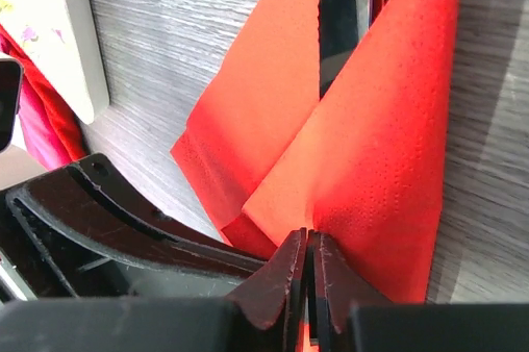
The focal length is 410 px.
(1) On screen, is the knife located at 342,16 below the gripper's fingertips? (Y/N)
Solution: N
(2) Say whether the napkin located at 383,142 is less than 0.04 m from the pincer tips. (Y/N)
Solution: N
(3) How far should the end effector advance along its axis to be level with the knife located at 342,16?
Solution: 1.7 cm
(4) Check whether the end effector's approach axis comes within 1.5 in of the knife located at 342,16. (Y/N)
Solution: N
